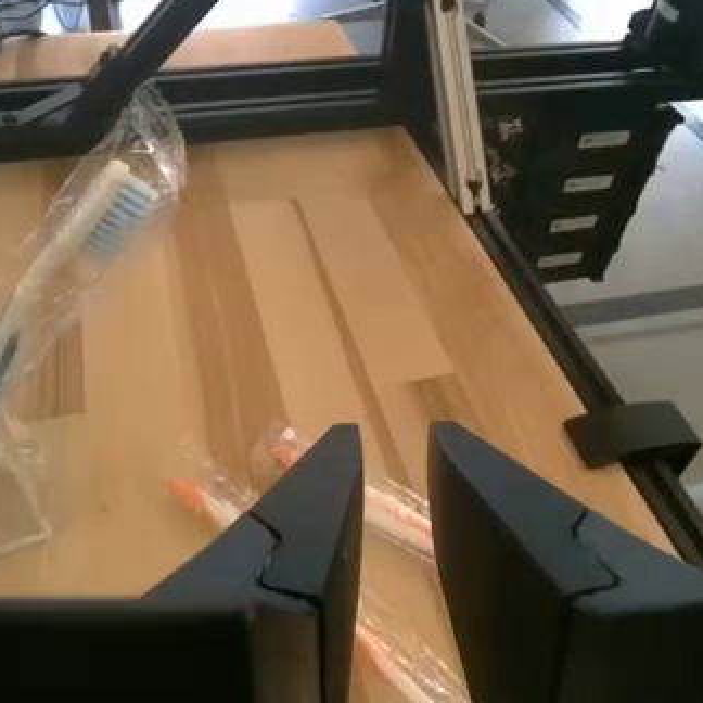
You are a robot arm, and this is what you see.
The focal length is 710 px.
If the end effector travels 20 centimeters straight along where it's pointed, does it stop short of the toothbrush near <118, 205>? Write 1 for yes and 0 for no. 0
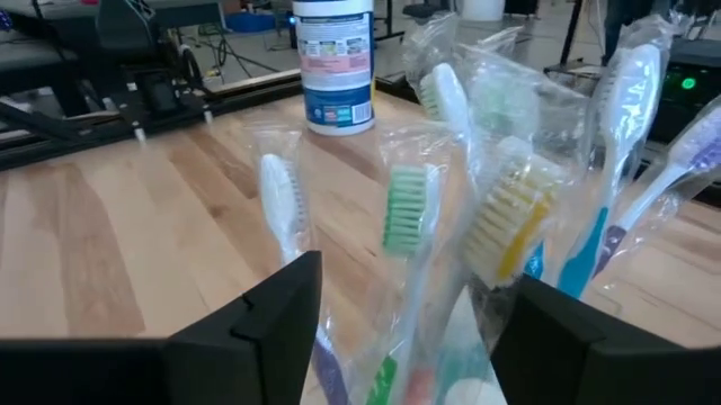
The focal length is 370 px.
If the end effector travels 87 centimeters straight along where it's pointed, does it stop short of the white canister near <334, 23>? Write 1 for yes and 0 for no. 0
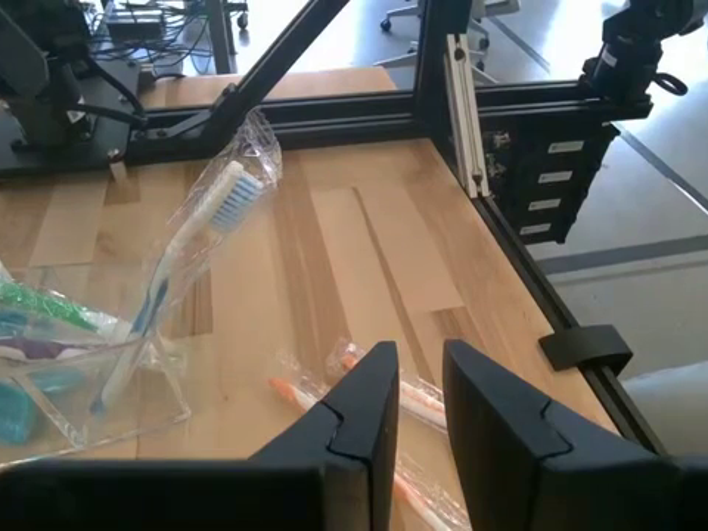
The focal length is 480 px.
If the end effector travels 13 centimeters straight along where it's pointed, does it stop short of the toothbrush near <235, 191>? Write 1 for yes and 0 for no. 0
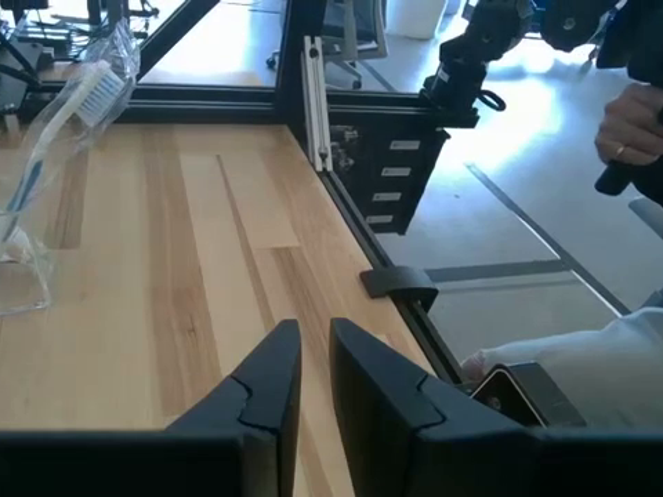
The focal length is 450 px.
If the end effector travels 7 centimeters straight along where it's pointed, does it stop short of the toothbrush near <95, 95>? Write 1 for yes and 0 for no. 1
